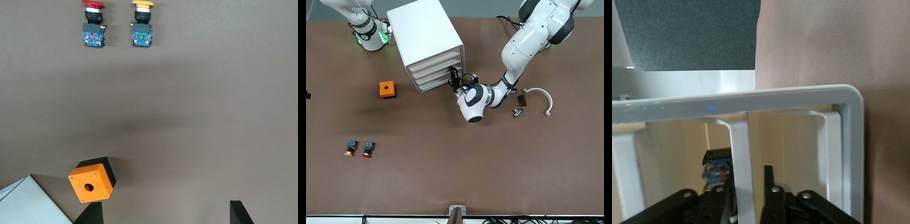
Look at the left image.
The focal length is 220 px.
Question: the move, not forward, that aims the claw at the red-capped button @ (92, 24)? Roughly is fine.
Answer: left 150 millimeters, up 219 millimeters

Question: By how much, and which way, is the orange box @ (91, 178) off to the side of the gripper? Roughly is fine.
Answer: left 186 millimeters

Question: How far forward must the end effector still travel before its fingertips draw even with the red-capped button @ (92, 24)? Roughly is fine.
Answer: approx. 263 millimeters

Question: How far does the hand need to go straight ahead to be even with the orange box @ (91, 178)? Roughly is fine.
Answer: approx. 314 millimeters

